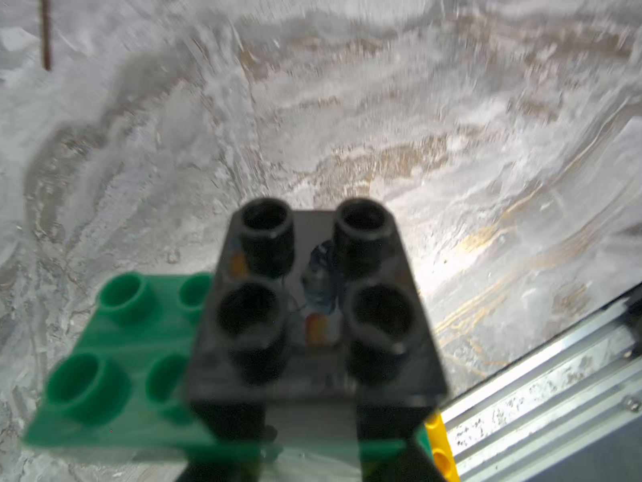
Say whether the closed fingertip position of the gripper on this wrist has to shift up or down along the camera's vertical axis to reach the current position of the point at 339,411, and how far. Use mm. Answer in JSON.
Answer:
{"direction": "up", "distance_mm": 21}

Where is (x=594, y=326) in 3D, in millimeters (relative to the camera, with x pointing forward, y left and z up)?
(241, -232, -68)

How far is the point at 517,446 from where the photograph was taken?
259mm

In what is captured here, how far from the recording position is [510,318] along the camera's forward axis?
0.797 feet

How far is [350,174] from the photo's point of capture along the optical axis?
0.230 metres

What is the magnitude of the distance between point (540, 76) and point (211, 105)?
0.877 ft

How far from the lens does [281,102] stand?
0.223 metres

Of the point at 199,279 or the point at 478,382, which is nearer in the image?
the point at 199,279

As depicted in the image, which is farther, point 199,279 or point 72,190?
point 72,190

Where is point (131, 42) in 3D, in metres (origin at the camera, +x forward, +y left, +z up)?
(0.220, 0.163, 0.160)

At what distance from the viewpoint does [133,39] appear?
219 millimetres

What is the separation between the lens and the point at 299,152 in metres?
0.228

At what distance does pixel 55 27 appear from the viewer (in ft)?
0.722

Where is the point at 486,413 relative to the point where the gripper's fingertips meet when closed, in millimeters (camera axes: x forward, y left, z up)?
(160, -153, -100)

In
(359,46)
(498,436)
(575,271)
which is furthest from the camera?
(498,436)

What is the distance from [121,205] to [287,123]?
16.7 centimetres

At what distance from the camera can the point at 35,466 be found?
28.6cm

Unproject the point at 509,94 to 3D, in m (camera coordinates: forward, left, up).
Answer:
(0.215, -0.150, 0.110)

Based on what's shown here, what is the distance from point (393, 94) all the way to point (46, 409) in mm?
246

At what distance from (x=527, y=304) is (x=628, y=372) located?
3.95 inches

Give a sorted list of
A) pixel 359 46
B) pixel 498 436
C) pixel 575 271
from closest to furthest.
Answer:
pixel 359 46
pixel 575 271
pixel 498 436

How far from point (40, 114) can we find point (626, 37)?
1.603 ft

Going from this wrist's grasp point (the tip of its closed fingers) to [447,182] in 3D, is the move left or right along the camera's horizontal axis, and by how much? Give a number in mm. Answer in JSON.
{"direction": "right", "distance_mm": 108}

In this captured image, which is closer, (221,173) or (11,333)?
(221,173)

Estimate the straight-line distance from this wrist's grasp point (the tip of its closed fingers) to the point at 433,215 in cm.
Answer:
18.0

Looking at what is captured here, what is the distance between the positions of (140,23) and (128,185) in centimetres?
12.9

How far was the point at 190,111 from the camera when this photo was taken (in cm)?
22.7
